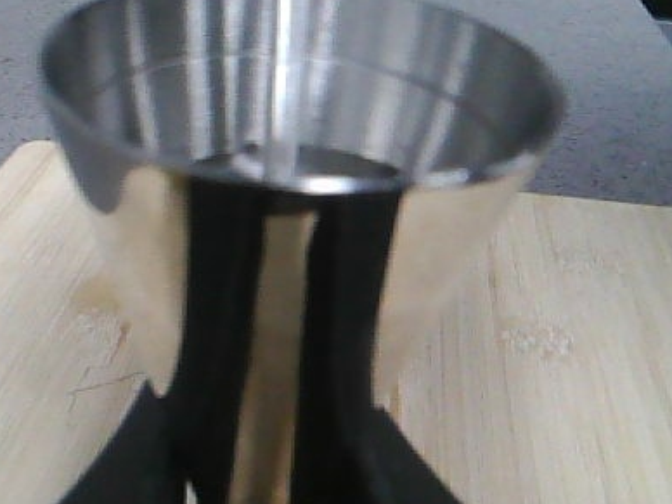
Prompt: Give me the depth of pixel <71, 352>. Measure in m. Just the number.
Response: 0.228

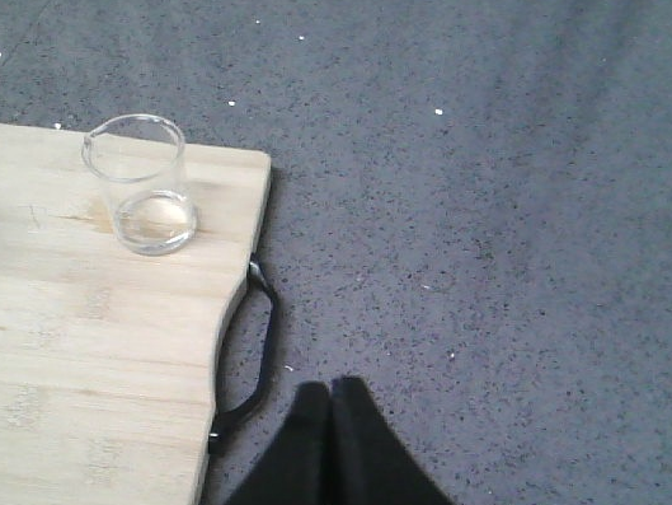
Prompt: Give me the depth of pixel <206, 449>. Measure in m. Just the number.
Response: 0.277

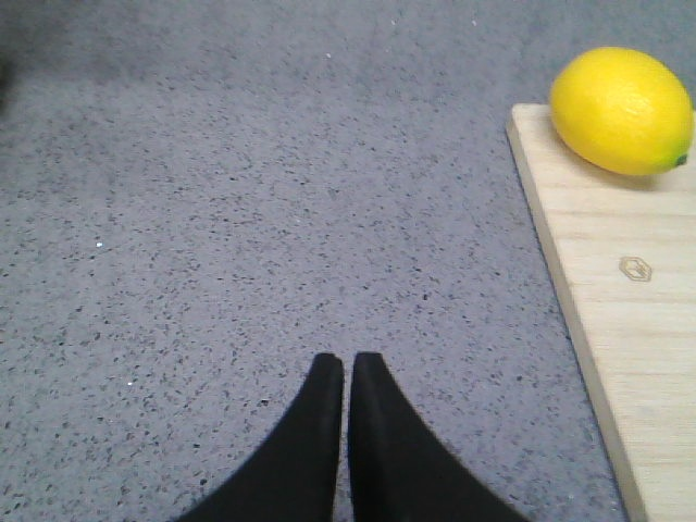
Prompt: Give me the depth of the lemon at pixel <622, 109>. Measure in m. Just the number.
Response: 0.299

